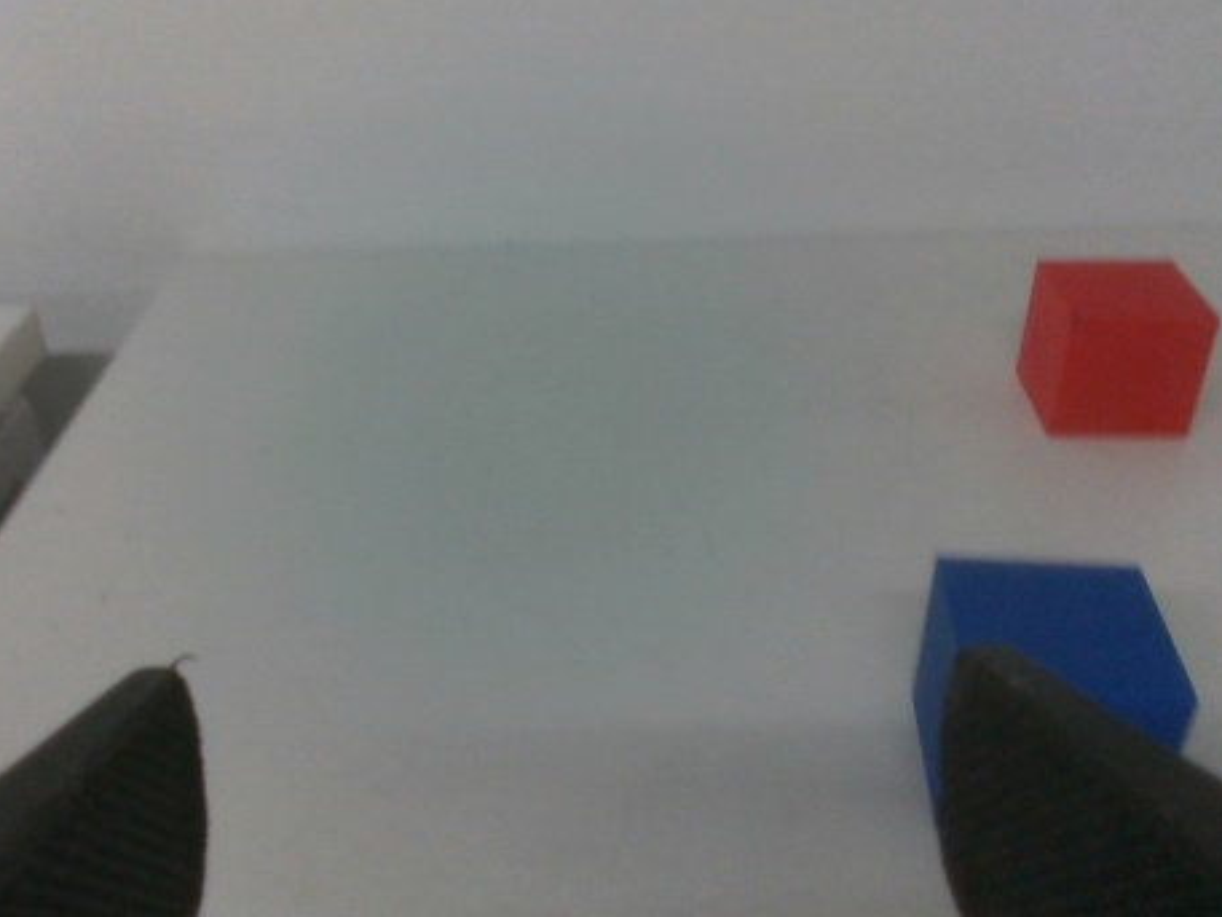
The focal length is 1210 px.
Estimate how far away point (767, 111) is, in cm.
60.0
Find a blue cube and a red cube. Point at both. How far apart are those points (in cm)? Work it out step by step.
Blue cube: pixel (1070, 612), depth ≈ 30.3 cm
Red cube: pixel (1124, 325), depth ≈ 43.4 cm
Offset across the image ≈ 11.3 cm
Depth offset = 43.4 − 30.3 = 13.1 cm
Straight-line distance = √(offset across the image² + depth offset²) = √(11.3² + 13.1²) = 17.3 cm
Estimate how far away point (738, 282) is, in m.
0.60
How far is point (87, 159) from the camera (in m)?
0.62
